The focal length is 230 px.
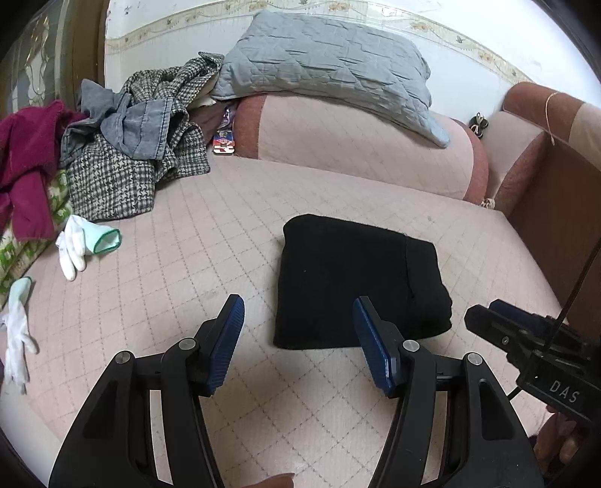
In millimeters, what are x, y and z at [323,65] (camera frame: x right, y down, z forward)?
(66, -459, 455)

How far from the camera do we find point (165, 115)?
0.374 meters

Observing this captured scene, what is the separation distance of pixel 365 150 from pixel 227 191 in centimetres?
37.2

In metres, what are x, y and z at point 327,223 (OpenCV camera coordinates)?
(0.038, -0.028, 0.293)

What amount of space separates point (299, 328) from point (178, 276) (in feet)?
0.568

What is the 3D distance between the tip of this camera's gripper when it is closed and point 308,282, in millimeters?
108

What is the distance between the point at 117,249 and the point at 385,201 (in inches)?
20.81

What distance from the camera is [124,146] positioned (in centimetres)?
33.0

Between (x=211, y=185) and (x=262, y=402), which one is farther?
(x=211, y=185)

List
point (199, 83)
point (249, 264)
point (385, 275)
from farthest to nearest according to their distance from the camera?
1. point (199, 83)
2. point (249, 264)
3. point (385, 275)

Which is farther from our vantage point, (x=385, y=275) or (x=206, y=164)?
(x=206, y=164)

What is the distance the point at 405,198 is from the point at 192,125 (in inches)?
22.16

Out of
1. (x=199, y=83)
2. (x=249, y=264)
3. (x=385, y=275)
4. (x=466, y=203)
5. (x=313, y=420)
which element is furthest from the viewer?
(x=466, y=203)

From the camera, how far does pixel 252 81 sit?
1.695ft

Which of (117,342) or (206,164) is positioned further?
(206,164)

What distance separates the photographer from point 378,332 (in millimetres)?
84

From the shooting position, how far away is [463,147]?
0.515m

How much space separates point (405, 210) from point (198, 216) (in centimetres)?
41.5

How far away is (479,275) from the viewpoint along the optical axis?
1.063 feet

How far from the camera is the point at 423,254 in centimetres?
27.3

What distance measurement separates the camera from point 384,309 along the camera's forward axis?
22.4 cm

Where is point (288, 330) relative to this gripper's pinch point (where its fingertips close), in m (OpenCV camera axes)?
(-0.008, 0.046, 0.079)

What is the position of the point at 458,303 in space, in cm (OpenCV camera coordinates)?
(24.1, 8.6, 27.8)

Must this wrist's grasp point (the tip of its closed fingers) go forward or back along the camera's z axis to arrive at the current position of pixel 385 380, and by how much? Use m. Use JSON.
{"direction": "back", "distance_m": 0.065}

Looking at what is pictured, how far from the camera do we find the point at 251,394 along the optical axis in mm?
178

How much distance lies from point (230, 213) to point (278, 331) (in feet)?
0.803

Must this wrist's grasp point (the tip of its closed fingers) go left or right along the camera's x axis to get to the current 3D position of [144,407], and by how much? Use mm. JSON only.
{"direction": "left", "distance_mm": 53}
